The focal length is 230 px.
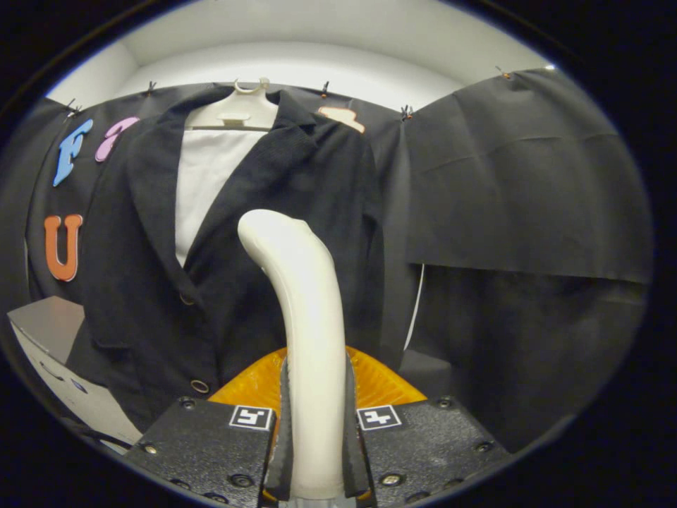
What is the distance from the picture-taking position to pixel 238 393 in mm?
72

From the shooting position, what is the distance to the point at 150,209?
16.7cm

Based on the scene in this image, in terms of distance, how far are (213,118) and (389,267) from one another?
73.3 centimetres

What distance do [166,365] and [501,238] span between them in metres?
0.692

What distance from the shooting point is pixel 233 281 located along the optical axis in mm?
211

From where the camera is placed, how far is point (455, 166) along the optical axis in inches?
23.37

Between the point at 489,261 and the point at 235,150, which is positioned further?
the point at 489,261

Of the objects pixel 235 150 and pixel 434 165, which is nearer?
pixel 235 150

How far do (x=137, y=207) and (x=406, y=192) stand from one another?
852 mm

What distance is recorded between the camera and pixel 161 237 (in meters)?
0.167

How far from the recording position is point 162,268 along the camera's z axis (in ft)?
0.568

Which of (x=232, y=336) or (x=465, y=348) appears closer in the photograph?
(x=232, y=336)

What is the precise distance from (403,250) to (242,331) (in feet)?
2.272

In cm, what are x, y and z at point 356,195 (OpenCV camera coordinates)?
(2.3, -8.3, 27.1)

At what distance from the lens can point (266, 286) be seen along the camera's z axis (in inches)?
8.91

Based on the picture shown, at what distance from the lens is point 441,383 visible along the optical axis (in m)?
0.614

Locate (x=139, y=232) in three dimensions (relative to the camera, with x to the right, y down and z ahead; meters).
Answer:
(-0.207, -0.027, 0.168)

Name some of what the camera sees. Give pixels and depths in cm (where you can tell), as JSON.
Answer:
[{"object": "grey box", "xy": [50, 328]}, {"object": "dark jacket", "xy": [291, 179], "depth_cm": 23.6}, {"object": "pale hanger", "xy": [235, 109]}, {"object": "garment steamer", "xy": [302, 317]}, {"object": "white shirt", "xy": [205, 176], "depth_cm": 20.8}]
